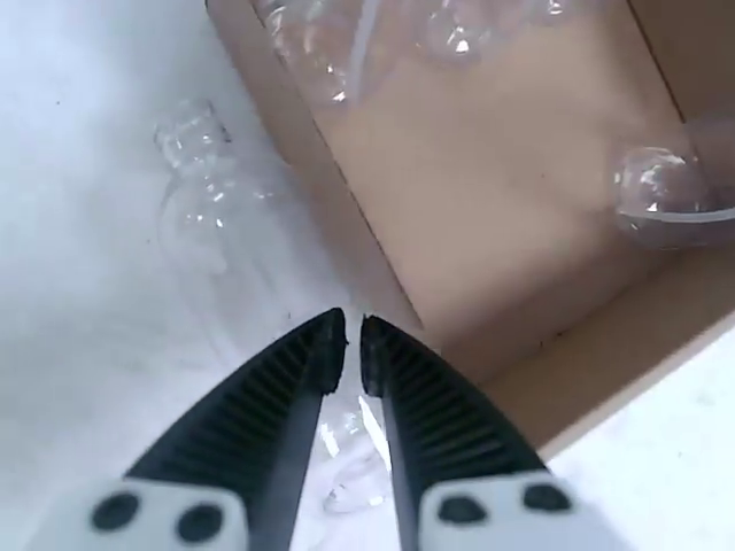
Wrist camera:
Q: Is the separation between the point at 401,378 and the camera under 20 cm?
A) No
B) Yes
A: B
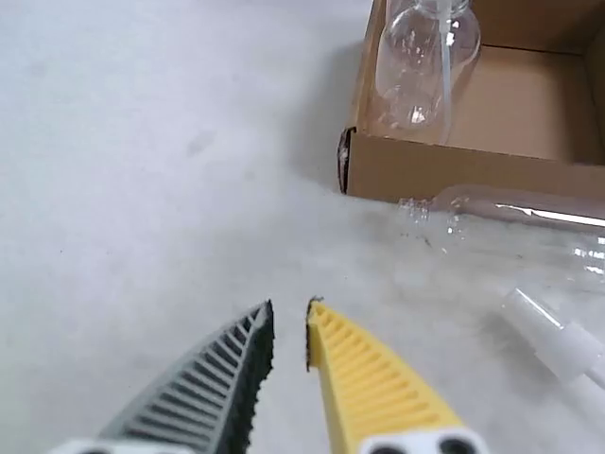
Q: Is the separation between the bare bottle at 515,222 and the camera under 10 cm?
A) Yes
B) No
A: B
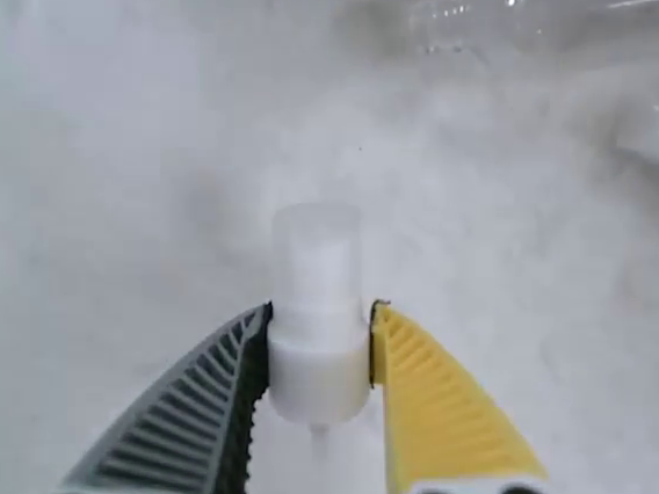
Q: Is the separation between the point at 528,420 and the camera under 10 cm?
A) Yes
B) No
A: B
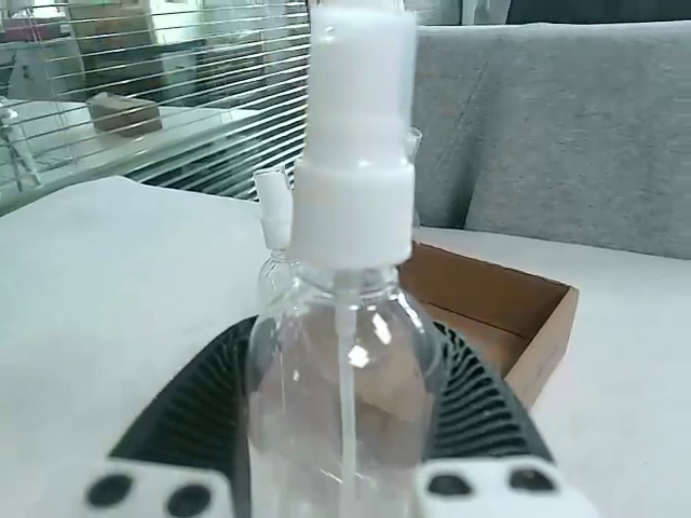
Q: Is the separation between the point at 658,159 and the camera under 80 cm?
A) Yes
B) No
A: A
